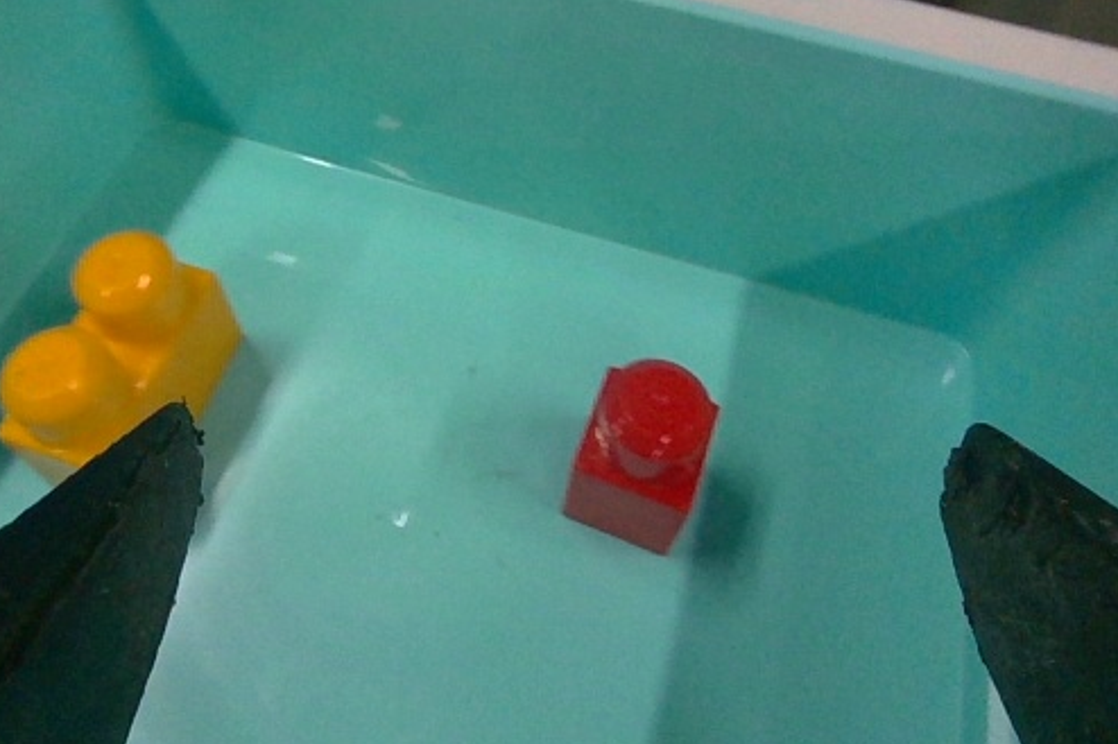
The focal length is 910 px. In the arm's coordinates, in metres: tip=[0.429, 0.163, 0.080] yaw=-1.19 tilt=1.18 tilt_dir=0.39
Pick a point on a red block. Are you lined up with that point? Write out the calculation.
Red block: at (639, 464)
Spot straight below the gripper: (537, 722)
Offset right in the image ≈ 0.024 m
Offset up in the image ≈ 0.046 m
Image right, in the arm's axes = (cos(yaw), sin(yaw)) = (cos(-1.19), sin(-1.19)) = (0.372, -0.928)
Image up, in the arm's axes = (-sin(yaw), cos(yaw)) = (0.928, 0.372)
Move = offset right × image right + offset up × image up = 0.024 × (0.372, -0.928) + 0.046 × (0.928, 0.372) = (0.052, -0.005) m
New position = tip + move = (0.429, 0.163) + (0.052, -0.005) = (0.481, 0.158) m
Distance to move = √(0.052² + (-0.005)²) = 0.052 m
Lined up (within 0.02 m)? 0.052 ≥ 0.02, so no
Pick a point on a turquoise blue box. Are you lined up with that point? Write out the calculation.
Turquoise blue box: at (471, 182)
Spot straight below the gripper: (537, 722)
Offset right in the image ≈ -0.020 m
Offset up in the image ≈ 0.163 m
Image right, in the arm's axes = (cos(yaw), sin(yaw)) = (cos(-1.19), sin(-1.19)) = (0.372, -0.928)
Image up, in the arm's axes = (-sin(yaw), cos(yaw)) = (0.928, 0.372)
Move = offset right × image right + offset up × image up = -0.020 × (0.372, -0.928) + 0.163 × (0.928, 0.372) = (0.144, 0.079) m
New position = tip + move = (0.429, 0.163) + (0.144, 0.079) = (0.573, 0.242) m
Distance to move = √(0.144² + 0.079²) = 0.164 m
Lined up (within 0.02 m)? 0.164 ≥ 0.02, so no
